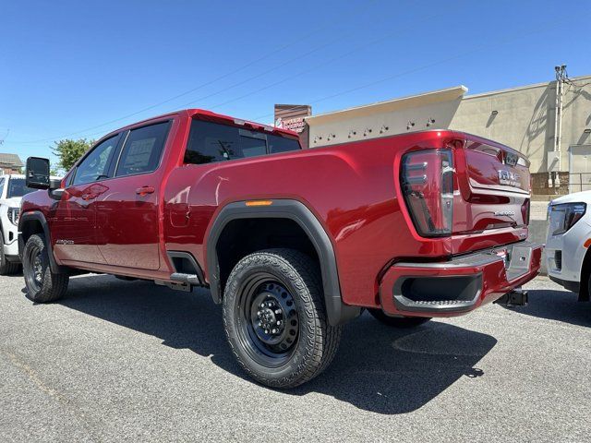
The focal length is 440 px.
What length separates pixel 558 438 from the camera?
7.60ft

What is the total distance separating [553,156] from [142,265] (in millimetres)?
25124

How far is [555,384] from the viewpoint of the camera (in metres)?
3.01

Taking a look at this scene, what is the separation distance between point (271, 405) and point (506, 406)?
145 cm

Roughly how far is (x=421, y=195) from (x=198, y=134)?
7.65 ft

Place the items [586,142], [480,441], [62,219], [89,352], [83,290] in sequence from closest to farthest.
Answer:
1. [480,441]
2. [89,352]
3. [62,219]
4. [83,290]
5. [586,142]

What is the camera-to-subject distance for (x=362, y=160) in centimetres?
247

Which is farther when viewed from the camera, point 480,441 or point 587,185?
point 587,185

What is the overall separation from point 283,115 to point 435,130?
32.0m

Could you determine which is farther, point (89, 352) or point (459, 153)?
point (89, 352)

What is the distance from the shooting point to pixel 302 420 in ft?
8.31

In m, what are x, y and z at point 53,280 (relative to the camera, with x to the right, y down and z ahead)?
(-2.97, 0.72, 5.34)

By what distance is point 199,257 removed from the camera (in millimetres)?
3385

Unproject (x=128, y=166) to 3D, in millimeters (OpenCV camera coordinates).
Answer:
(-1620, -534, 4238)

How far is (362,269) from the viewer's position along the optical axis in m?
2.50

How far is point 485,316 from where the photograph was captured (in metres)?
4.81

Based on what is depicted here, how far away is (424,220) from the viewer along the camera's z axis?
2285mm

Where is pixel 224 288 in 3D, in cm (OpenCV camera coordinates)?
(-54, 51, 330)

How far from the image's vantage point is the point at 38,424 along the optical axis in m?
2.51

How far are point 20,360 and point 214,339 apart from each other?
61.5 inches

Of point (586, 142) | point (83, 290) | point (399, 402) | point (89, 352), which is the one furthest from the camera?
point (586, 142)

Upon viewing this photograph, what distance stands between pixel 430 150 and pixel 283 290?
4.46 ft

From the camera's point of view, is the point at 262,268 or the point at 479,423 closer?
the point at 479,423
